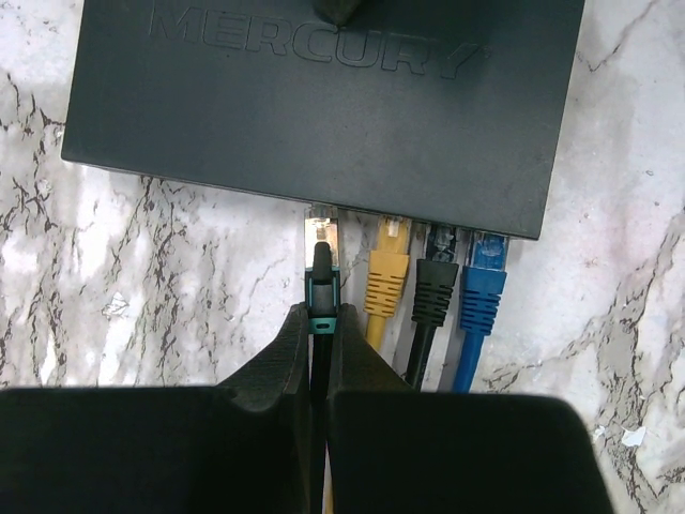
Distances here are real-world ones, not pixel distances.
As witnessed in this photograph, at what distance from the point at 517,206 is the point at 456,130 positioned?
0.030 meters

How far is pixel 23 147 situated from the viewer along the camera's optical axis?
16.8cm

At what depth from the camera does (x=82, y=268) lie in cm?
16.7

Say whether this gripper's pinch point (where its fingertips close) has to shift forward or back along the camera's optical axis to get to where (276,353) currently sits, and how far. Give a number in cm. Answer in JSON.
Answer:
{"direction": "back", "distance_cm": 5.1}

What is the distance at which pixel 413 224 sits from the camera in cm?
15.2

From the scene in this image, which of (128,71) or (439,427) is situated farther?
(128,71)

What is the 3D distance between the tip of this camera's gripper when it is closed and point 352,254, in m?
0.025

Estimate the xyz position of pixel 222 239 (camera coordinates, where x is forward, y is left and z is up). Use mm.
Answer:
(162, 48, 9)

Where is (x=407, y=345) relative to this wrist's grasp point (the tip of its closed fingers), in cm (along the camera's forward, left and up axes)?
(0.7, -2.9, -1.2)

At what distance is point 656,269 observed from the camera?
0.486ft

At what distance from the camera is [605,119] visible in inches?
5.83

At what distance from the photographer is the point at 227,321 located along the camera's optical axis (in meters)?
0.162

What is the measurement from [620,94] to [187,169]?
5.99 inches

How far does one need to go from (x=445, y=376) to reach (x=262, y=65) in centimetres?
12.5

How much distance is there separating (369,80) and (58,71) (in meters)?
0.128

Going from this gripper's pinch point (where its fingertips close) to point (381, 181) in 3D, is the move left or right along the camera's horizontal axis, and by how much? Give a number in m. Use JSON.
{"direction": "right", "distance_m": 0.018}

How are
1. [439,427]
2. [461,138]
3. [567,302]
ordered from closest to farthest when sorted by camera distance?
[439,427], [461,138], [567,302]

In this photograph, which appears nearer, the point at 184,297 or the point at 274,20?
the point at 274,20

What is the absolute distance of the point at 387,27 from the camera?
12.9 cm

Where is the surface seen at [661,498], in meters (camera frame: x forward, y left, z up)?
(0.150, -0.114, -0.085)

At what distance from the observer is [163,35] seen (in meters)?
0.135

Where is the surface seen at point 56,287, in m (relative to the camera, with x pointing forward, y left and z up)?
(0.168, 0.117, -0.010)

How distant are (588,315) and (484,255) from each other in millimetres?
49

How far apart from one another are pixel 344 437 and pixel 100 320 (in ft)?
0.548

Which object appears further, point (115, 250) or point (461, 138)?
point (115, 250)

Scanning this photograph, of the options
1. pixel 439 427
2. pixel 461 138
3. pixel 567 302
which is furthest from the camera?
pixel 567 302

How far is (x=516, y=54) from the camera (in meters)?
0.125
